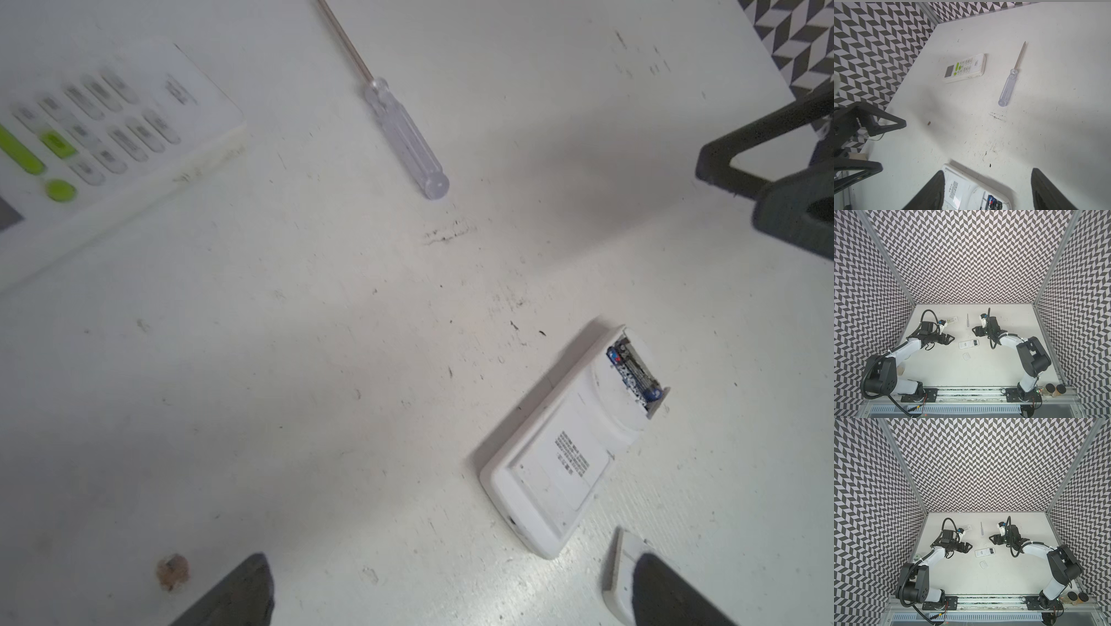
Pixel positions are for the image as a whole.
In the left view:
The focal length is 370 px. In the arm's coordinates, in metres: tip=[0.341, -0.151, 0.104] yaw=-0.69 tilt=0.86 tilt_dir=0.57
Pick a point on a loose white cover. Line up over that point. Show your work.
Loose white cover: pixel (621, 572)
Where the gripper would land: (372, 538)
Gap right in the picture ≈ 0.141 m
Gap up in the picture ≈ -0.020 m
Picture right, in the arm's axes = (cos(yaw), sin(yaw)) = (cos(-0.69), sin(-0.69)) = (0.771, -0.637)
Picture up, in the arm's axes = (-sin(yaw), cos(yaw)) = (0.637, 0.771)
Move = gap right × picture right + gap up × picture up = 0.141 × (0.771, -0.637) + (-0.020) × (0.637, 0.771) = (0.096, -0.105) m
New position = tip + move = (0.341, -0.151) + (0.096, -0.105) = (0.437, -0.256) m
Length of the move = √(0.096² + (-0.105)²) = 0.142 m
Lined up to begin with (within 0.02 m)? 0.142 ≥ 0.02, so no
